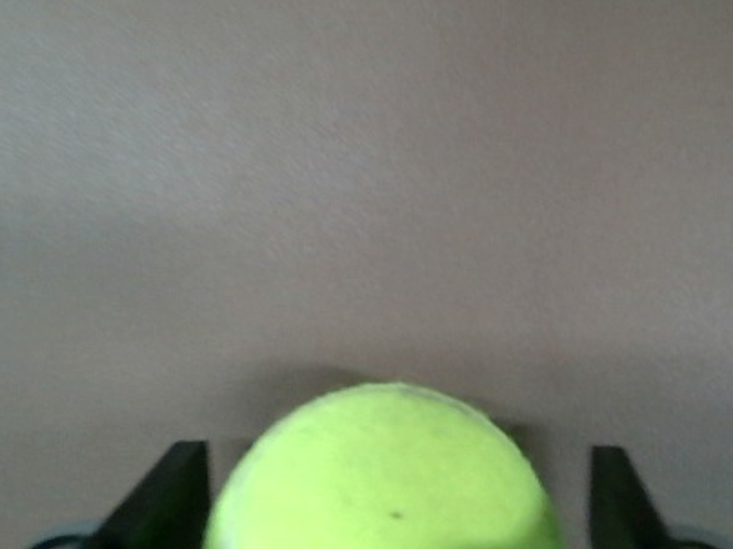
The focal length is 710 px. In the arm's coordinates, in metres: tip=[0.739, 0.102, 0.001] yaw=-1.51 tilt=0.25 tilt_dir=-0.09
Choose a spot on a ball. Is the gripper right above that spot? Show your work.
Ball: at (384, 519)
Where the gripper would land: (405, 467)
Gap right in the image ≈ -0.003 m
Gap up in the image ≈ 0.001 m
Image right, in the arm's axes = (cos(yaw), sin(yaw)) = (cos(-1.51), sin(-1.51)) = (0.061, -0.998)
Image up, in the arm's axes = (-sin(yaw), cos(yaw)) = (0.998, 0.061)
Move = gap right × image right + gap up × image up = -0.003 × (0.061, -0.998) + 0.001 × (0.998, 0.061) = (0.001, 0.003) m
Target = tip + move = (0.739, 0.102) + (0.001, 0.003) = (0.740, 0.105) m
Distance to move = √(0.001² + 0.003²) = 0.003 m
Lined up (within 0.02 m)? 0.003 < 0.02, so yes
